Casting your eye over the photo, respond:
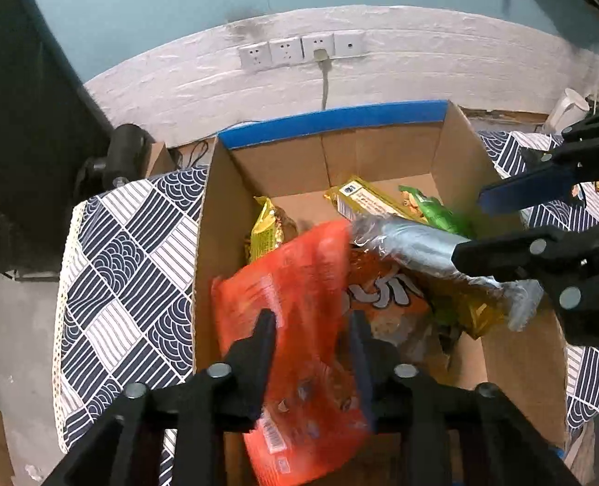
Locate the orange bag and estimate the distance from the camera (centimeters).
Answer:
(298, 348), 13.1 centimeters

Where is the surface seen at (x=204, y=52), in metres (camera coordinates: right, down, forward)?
(-0.262, -0.513, 0.610)

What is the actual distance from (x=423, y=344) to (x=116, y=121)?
3.385 feet

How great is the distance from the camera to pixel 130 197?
363 mm

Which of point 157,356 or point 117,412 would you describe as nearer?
point 117,412

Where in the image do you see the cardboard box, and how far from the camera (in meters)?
[460,150], 0.221 meters

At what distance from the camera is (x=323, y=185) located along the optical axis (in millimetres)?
320

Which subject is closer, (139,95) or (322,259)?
(322,259)

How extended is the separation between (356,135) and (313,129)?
0.04 metres

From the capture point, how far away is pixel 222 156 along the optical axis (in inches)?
9.85

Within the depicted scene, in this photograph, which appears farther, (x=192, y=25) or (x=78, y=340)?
(x=192, y=25)

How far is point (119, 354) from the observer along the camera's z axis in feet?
0.90

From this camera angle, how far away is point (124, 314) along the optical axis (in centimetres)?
30.0

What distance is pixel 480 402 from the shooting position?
5.6 centimetres

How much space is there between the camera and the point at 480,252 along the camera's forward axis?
0.337 feet

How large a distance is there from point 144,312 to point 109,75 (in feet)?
2.47

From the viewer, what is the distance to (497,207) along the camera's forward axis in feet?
0.41

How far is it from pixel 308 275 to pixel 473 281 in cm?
9.6

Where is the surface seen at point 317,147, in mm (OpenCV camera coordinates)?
(18, -94, 267)
